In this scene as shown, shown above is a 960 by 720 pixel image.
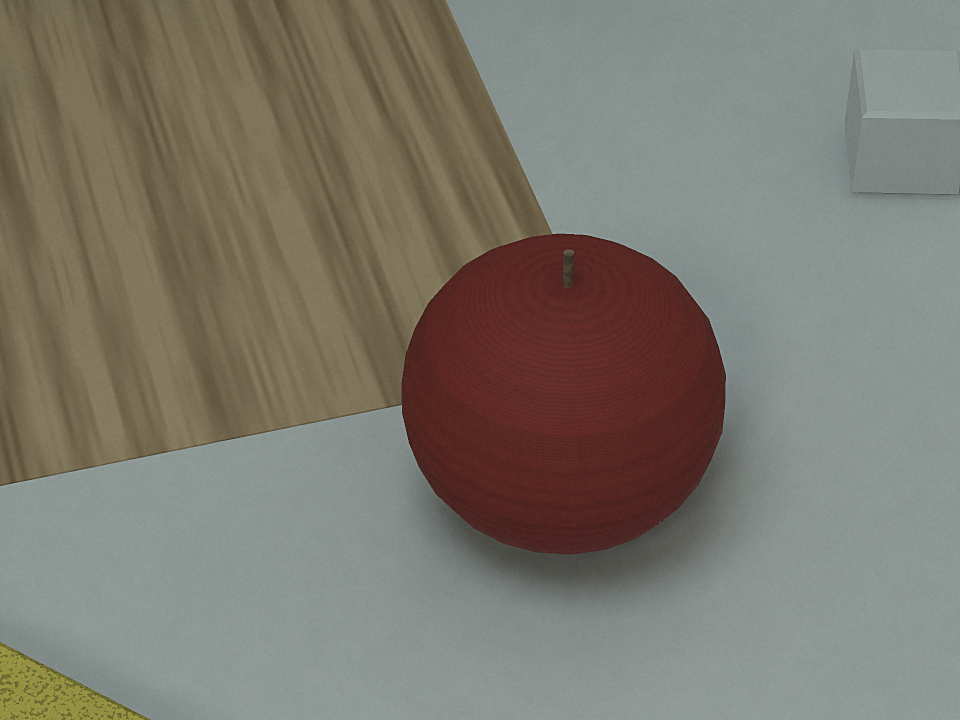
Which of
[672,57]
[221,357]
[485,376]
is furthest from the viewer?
[672,57]

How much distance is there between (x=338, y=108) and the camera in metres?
0.812

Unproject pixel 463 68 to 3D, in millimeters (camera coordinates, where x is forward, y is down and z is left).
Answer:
(826, -88, 5)

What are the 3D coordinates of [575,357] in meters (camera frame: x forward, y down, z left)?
(0.640, -0.001, -0.022)

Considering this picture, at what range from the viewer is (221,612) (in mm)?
675

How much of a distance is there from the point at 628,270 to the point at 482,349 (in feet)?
0.138

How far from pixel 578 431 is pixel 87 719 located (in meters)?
0.131

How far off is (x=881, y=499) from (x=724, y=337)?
0.229 ft

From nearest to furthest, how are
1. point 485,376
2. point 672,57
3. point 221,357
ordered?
point 485,376, point 221,357, point 672,57

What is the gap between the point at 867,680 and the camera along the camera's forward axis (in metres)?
0.661

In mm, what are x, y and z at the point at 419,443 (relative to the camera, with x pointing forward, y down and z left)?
(664, 20, 15)

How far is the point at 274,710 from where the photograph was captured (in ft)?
2.144

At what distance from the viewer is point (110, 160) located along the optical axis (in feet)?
2.608

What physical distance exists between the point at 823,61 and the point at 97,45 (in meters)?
0.221

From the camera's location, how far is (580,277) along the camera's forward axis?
0.653 m

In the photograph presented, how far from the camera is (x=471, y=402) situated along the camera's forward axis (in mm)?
645

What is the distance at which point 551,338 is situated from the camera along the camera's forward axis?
25.26 inches

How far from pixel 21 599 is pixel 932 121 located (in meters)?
0.285

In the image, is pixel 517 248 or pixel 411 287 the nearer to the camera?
pixel 517 248

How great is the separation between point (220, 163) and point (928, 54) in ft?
0.677

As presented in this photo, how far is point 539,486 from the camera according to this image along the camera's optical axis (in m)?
0.645

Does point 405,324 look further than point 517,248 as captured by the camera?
Yes

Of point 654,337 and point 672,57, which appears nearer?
point 654,337
